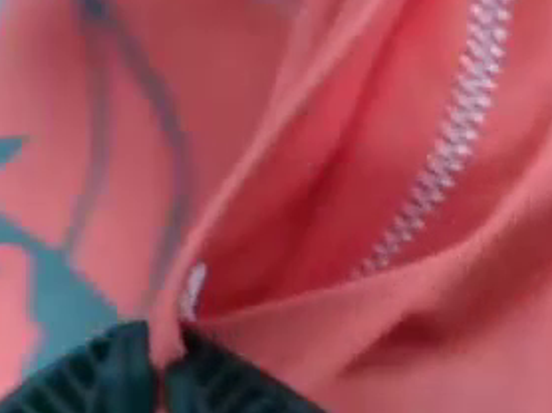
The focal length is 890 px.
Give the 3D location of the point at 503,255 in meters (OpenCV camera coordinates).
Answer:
(0.042, 0.009, 0.171)

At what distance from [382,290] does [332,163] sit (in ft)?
0.084

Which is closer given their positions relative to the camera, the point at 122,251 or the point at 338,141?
the point at 338,141

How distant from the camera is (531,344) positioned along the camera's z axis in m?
0.171

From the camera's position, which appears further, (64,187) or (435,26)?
(64,187)

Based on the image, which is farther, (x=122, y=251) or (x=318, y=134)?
(x=122, y=251)

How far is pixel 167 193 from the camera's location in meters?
0.189

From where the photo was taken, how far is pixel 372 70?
17.0 centimetres

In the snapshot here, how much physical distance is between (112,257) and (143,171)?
0.020 meters

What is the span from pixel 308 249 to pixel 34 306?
66mm

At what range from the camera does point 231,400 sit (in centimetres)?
11.7

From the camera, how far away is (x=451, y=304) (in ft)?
0.565

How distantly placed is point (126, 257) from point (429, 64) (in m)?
0.075

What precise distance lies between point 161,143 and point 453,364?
0.241ft

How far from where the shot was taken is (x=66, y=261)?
194mm

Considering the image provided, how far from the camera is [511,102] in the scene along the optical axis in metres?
0.168

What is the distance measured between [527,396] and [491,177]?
4.1 centimetres

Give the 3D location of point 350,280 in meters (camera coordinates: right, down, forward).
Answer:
(0.014, 0.014, 0.172)

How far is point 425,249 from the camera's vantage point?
170 mm

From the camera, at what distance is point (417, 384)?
0.171m

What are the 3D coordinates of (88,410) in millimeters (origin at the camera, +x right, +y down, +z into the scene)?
(-23, 25, 109)
